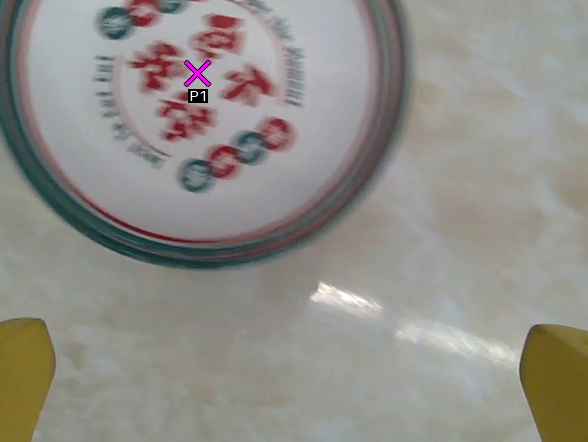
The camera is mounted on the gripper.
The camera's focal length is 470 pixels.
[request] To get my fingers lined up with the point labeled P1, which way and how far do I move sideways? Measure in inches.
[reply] 2 to the left
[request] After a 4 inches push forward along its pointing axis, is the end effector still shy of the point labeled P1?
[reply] Yep
